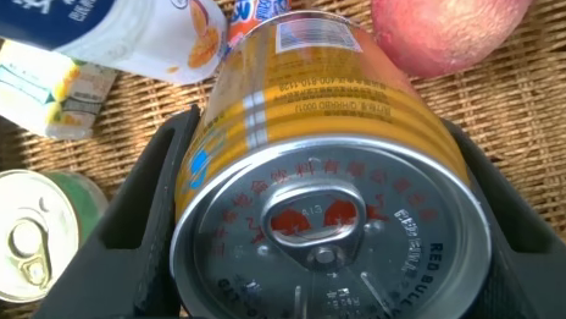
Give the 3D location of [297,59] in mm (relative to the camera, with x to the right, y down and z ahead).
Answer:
(4, -25, 98)

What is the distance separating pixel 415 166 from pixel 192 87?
0.183 m

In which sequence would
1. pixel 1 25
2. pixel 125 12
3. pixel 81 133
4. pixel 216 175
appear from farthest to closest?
pixel 81 133, pixel 125 12, pixel 1 25, pixel 216 175

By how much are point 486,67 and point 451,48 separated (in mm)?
62

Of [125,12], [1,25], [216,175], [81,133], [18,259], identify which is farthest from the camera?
[81,133]

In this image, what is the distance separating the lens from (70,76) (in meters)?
0.194

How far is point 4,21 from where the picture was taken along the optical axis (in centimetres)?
10.1

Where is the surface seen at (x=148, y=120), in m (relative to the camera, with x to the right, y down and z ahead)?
(-0.082, -0.024, 0.238)

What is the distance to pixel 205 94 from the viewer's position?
23.6 cm

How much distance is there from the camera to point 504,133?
0.713 feet

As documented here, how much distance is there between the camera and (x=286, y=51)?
0.104 meters

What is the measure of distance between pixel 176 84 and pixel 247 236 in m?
0.156

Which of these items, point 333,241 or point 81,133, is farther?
point 81,133

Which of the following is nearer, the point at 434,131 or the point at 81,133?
the point at 434,131

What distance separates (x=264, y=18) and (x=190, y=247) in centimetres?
14.0

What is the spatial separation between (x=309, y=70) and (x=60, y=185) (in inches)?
6.60

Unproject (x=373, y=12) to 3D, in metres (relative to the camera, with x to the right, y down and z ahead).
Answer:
(0.043, -0.069, 0.184)

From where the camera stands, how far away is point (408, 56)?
0.594 ft

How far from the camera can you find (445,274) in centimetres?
8.8

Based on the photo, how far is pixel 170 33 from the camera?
0.511 feet

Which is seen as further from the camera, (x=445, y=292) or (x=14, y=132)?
(x=14, y=132)

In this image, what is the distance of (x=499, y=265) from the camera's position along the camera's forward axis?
8.3cm

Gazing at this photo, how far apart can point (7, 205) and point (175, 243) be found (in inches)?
6.78
